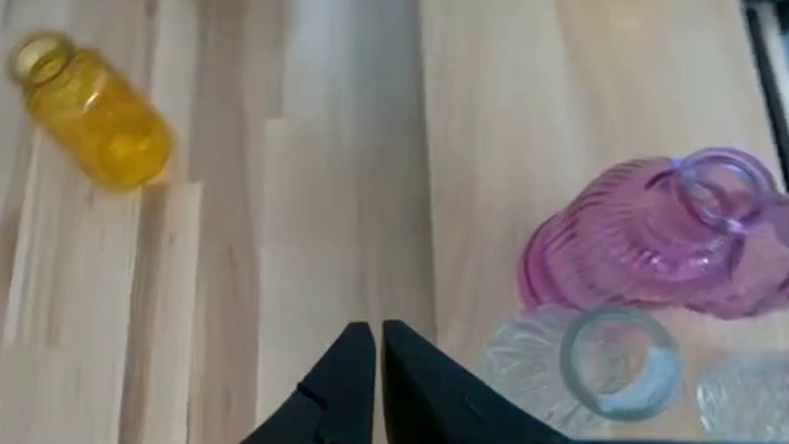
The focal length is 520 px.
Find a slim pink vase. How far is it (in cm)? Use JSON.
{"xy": [639, 247], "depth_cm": 20.5}
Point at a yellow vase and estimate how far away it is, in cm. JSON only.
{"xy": [84, 101], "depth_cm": 28.7}
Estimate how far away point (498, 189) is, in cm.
30.3
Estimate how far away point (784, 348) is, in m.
0.268
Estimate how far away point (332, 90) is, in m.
0.377
